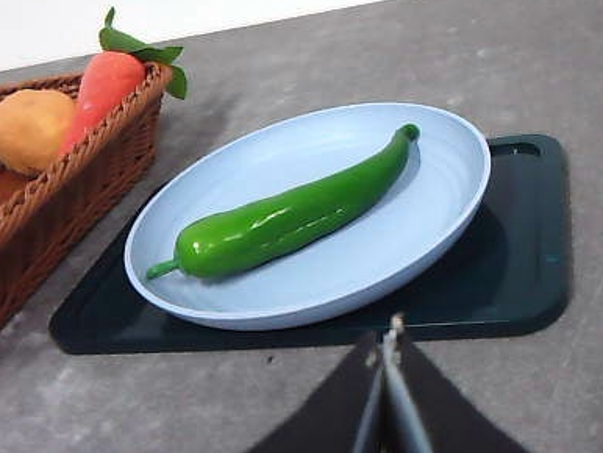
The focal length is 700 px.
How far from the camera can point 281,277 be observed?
361mm

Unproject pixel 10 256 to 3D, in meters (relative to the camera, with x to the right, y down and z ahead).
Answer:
(-0.152, 0.016, 0.393)

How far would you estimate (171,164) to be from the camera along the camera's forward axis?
53.6 cm

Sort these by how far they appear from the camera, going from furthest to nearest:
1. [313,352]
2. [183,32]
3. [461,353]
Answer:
[183,32], [313,352], [461,353]

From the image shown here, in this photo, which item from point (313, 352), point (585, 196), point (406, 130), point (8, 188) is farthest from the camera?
point (8, 188)

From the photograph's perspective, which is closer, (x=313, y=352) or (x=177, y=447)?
(x=177, y=447)

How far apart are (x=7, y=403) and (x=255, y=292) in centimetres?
12.6

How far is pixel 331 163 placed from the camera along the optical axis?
1.430ft

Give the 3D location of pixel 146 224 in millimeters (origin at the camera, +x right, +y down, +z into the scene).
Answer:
(-85, -1, 405)

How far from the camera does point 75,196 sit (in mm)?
446

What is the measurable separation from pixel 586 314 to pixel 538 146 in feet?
0.451

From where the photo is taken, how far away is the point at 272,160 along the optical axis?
0.455 m

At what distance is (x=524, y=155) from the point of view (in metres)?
0.398

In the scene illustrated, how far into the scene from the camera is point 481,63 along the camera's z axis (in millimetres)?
528

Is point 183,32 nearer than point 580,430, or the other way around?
point 580,430

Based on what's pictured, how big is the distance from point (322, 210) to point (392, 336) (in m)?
0.243

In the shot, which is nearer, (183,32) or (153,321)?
(153,321)

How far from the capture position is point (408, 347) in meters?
0.120

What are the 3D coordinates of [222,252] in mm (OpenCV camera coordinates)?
(-39, 13, 356)

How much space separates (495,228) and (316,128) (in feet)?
0.501

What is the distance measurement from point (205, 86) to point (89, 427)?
0.399m

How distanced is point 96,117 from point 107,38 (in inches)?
3.56

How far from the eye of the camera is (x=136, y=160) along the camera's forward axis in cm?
51.5
